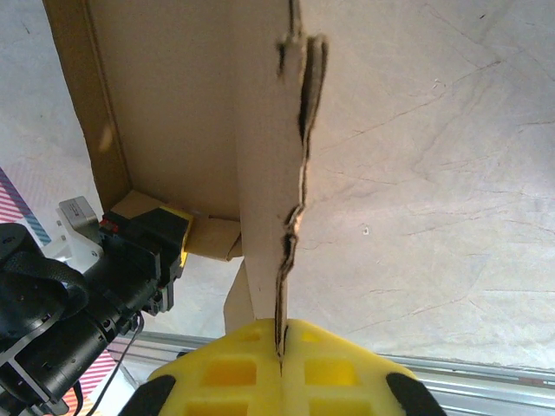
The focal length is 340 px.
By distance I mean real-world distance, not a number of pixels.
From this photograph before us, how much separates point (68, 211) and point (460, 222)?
351 mm

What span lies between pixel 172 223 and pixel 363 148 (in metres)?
0.186

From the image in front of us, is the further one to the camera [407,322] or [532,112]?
[407,322]

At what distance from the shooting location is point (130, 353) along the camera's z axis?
655 mm

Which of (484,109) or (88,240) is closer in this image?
(484,109)

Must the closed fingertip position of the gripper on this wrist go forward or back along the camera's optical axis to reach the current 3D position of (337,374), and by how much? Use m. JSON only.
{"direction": "back", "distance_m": 0.021}

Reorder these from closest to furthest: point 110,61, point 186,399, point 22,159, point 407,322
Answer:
point 186,399, point 110,61, point 407,322, point 22,159

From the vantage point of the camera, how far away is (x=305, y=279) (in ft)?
1.215

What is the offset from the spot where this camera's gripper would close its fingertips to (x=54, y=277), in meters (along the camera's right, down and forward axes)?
(-0.145, 0.010, 0.129)

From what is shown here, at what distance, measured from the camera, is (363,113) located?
25.9 cm

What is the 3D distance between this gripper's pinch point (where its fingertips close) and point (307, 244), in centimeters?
25.5

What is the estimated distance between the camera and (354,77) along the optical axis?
0.250 metres

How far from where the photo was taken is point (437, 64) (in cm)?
22.5

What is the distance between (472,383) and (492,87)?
298 millimetres

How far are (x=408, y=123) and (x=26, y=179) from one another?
1.723 feet

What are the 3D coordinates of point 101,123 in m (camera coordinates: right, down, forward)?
(-0.154, -0.077, 0.302)

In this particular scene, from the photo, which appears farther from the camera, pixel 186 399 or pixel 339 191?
pixel 339 191

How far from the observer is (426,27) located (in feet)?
0.713

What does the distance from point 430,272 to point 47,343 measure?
30.6cm

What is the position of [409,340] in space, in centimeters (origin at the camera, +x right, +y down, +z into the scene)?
(14.3, 13.7, 35.5)

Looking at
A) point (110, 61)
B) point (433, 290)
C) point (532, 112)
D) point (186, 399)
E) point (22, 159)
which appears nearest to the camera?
point (186, 399)

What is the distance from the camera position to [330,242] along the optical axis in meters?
0.332

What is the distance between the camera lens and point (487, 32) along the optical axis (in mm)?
206

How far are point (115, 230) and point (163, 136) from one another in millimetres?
92

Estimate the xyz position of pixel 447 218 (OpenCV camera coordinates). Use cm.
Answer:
(14.1, 0.8, 27.4)

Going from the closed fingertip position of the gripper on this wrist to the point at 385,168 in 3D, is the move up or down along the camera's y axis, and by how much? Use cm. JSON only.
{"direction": "up", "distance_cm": 6.8}

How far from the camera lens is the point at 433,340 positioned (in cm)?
34.2
